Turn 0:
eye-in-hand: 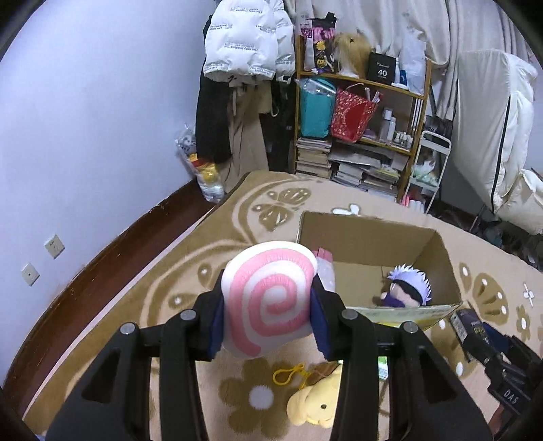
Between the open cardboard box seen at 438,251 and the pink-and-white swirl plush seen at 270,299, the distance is 32.1 centimeters.
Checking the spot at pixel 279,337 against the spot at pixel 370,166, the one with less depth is the spot at pixel 279,337.
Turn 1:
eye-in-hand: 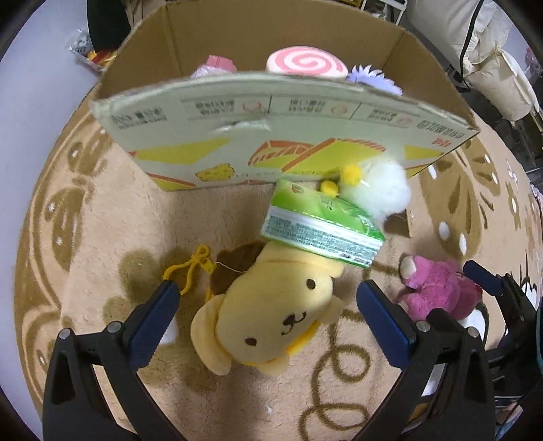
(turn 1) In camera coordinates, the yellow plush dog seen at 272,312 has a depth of 10.7 centimeters.
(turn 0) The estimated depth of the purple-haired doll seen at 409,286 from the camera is 26.1 centimeters.
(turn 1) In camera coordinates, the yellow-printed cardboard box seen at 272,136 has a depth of 10.2 centimeters.
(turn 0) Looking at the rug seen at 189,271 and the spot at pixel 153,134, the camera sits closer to the rug seen at 189,271.
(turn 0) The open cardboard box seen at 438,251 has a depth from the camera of 25.5 centimeters.
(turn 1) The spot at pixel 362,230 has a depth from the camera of 11.5 centimeters.
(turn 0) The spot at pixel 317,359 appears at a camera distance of 24.1 centimeters.
